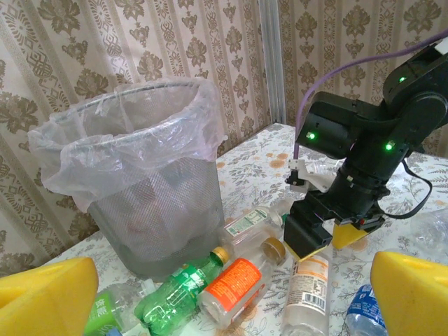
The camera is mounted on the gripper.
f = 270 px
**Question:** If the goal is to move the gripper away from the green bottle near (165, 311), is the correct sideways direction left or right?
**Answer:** Right

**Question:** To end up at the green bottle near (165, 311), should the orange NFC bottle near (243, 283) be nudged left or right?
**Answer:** Left

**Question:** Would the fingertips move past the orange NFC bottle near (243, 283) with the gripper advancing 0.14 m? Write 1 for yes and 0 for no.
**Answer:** 0

